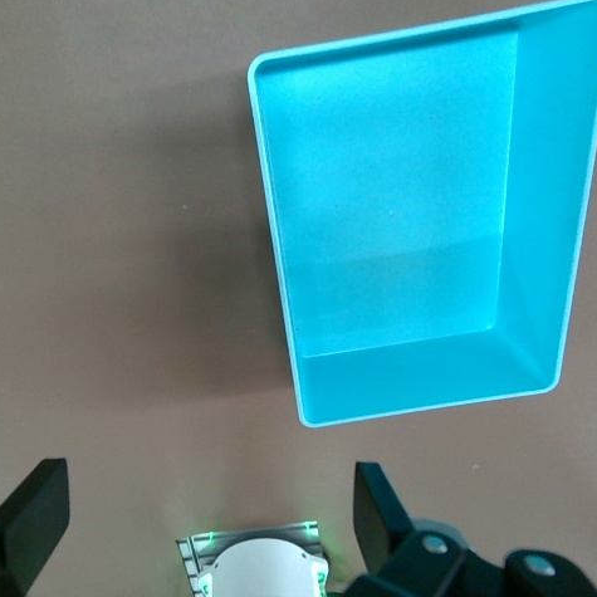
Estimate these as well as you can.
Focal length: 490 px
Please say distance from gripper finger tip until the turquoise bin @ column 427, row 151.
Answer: 38cm
